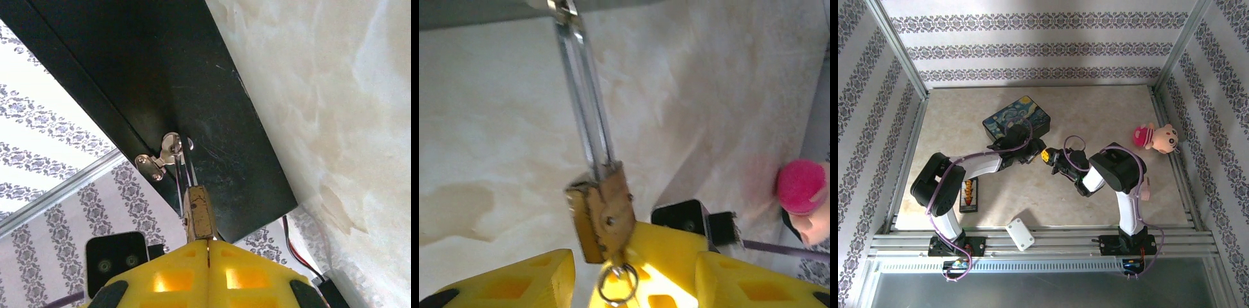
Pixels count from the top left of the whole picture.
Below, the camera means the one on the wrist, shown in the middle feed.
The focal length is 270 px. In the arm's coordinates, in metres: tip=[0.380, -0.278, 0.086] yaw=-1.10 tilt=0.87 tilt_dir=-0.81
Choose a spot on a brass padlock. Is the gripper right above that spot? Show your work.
Brass padlock: at (604, 219)
Spot straight below the gripper: (625, 259)
Error right in the image ≈ -0.008 m
Error up in the image ≈ 0.017 m
Image right, in the arm's axes = (cos(yaw), sin(yaw)) = (cos(-1.10), sin(-1.10)) = (0.454, -0.891)
Image up, in the arm's axes = (-sin(yaw), cos(yaw)) = (0.891, 0.454)
Move = error right × image right + error up × image up = -0.008 × (0.454, -0.891) + 0.017 × (0.891, 0.454) = (0.012, 0.015) m
Target = tip + move = (0.380, -0.278) + (0.012, 0.015) = (0.392, -0.263) m
Distance to move = √(0.012² + 0.015²) = 0.019 m
Lined up (within 0.02 m)? 0.019 < 0.02, so yes
